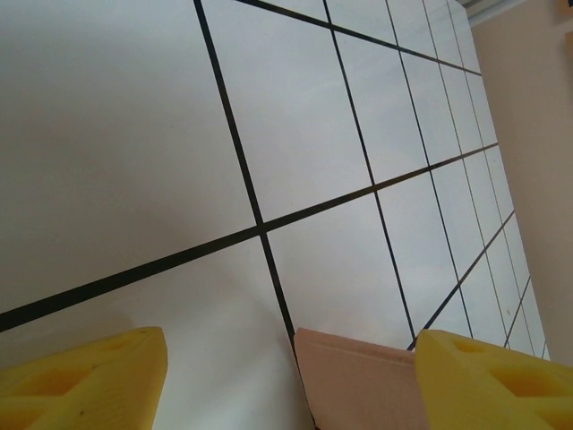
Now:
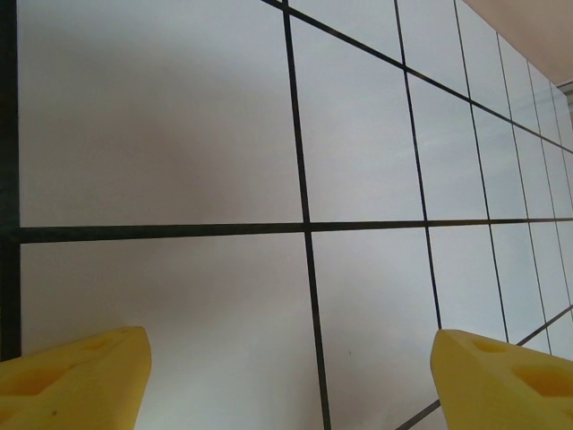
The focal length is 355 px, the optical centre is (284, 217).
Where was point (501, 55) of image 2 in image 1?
out of view
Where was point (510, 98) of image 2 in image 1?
[394, 16]
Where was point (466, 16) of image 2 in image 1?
out of view
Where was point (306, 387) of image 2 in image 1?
out of view
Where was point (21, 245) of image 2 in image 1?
out of view
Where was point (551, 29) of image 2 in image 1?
out of view
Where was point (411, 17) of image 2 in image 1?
out of view
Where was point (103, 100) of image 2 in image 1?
out of view
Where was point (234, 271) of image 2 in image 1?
out of view
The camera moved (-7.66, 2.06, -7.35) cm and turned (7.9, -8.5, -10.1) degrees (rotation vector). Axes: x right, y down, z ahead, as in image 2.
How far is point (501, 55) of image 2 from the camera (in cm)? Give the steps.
Match in image 1: out of view, so can't triangulate
Estimated depth ≈ 36.4 cm
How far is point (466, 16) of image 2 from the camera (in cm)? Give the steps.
Match in image 1: out of view, so can't triangulate
Estimated depth ≈ 31.3 cm
